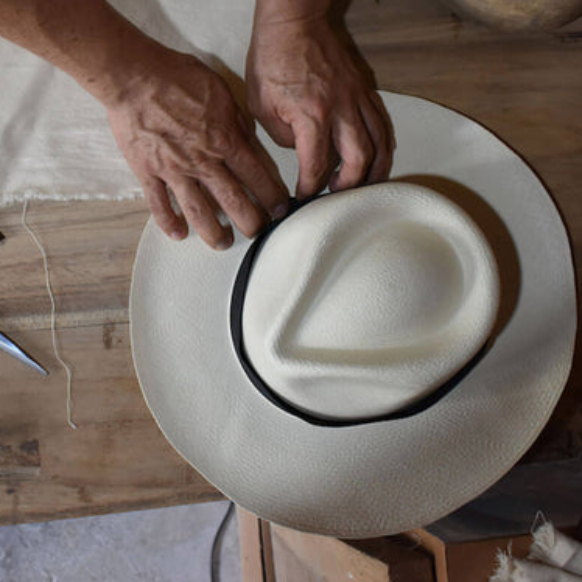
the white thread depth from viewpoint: 86 cm
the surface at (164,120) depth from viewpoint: 79 cm
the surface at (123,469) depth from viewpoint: 85 cm
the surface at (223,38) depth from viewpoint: 87 cm
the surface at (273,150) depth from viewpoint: 82 cm
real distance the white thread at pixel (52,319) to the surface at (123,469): 16 cm
